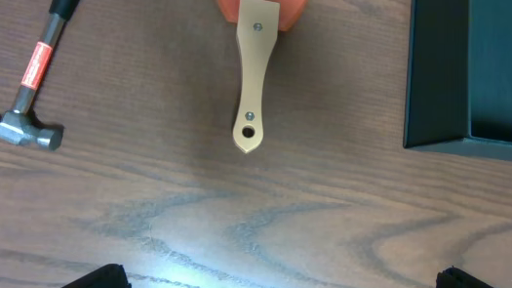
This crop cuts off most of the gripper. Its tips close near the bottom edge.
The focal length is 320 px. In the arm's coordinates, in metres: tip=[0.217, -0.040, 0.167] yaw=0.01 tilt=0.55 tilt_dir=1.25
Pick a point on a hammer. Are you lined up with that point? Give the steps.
Hammer: at (13, 127)
Going straight down, the gripper lands at: (241, 223)
Gap right in the picture ≈ -0.168 m
Gap up in the picture ≈ 0.073 m
Picture right, in the arm's axes = (cos(yaw), sin(yaw)) = (cos(0.01), sin(0.01)) = (1.000, 0.010)
Picture up, in the arm's axes = (-sin(yaw), cos(yaw)) = (-0.010, 1.000)
Move = gap right * picture right + gap up * picture up = -0.168 * (1.000, 0.010) + 0.073 * (-0.010, 1.000) = (-0.169, 0.071) m
Goal = tip + move = (0.217, -0.040) + (-0.169, 0.071) = (0.048, 0.031) m
Distance to move = sqrt((-0.169)^2 + 0.071^2) = 0.183 m
Lined up (within 0.02 m)? 0.183 >= 0.02, so no
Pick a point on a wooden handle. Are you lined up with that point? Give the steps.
Wooden handle: at (257, 20)
Going straight down, the gripper lands at: (241, 223)
Gap right in the picture ≈ 0.010 m
Gap up in the picture ≈ 0.169 m
Picture right, in the arm's axes = (cos(yaw), sin(yaw)) = (cos(0.01), sin(0.01)) = (1.000, 0.010)
Picture up, in the arm's axes = (-sin(yaw), cos(yaw)) = (-0.010, 1.000)
Move = gap right * picture right + gap up * picture up = 0.010 * (1.000, 0.010) + 0.169 * (-0.010, 1.000) = (0.008, 0.169) m
Goal = tip + move = (0.217, -0.040) + (0.008, 0.169) = (0.225, 0.129) m
Distance to move = sqrt(0.008^2 + 0.169^2) = 0.169 m
Lined up (within 0.02 m)? 0.169 >= 0.02, so no
